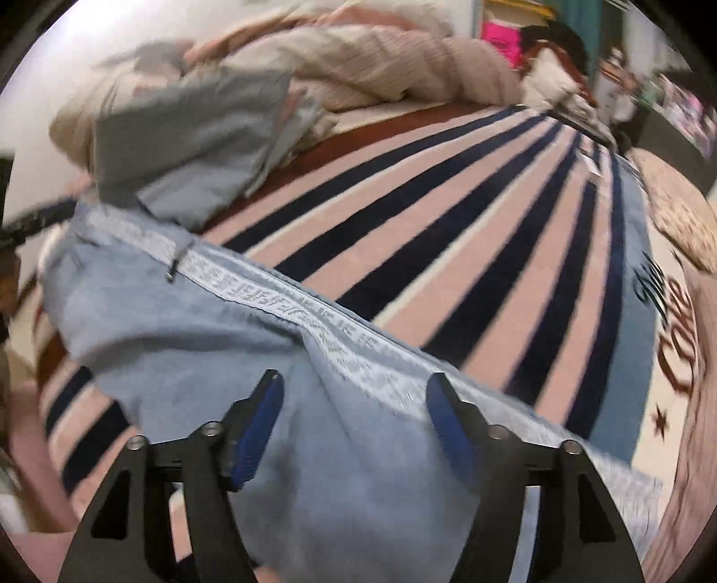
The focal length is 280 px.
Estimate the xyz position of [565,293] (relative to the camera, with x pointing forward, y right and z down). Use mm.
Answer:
(208, 207, -11)

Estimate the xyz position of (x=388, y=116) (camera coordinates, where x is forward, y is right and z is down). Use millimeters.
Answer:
(457, 75, -378)

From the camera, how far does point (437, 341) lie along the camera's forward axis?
0.623 feet

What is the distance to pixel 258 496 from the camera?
107 millimetres

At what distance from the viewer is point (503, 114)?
51.9cm

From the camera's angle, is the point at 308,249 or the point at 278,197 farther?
the point at 278,197

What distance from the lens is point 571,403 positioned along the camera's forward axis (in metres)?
0.151

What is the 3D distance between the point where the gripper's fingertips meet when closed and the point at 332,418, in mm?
24

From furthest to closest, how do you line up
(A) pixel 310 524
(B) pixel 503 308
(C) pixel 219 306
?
(B) pixel 503 308 > (C) pixel 219 306 > (A) pixel 310 524

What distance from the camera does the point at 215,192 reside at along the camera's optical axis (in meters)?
0.277

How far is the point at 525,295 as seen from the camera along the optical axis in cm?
21.0

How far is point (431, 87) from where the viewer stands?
462 mm

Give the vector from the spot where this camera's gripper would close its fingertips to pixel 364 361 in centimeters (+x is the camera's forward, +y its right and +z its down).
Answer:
(2.1, 0.7, -0.6)

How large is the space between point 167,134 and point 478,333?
0.421m

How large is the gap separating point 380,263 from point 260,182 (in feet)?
0.632

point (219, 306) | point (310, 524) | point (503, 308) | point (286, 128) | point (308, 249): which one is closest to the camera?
point (310, 524)

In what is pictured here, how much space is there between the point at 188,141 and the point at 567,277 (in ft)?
1.563

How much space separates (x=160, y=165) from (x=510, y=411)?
18.37 inches

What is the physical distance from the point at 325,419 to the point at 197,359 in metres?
0.092

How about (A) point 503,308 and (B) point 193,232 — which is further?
(B) point 193,232

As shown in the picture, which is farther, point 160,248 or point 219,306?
point 160,248

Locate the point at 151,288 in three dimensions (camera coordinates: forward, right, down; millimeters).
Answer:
(193, -173, -15)

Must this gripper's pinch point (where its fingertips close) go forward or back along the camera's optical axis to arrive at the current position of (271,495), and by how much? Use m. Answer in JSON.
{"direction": "back", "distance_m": 0.021}

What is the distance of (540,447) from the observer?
0.063 metres

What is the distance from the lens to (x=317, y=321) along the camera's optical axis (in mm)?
173

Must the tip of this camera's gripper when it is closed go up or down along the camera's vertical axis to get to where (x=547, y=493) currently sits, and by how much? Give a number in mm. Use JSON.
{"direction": "down", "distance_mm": 19}

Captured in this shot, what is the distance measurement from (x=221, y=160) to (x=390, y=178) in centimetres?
21.9
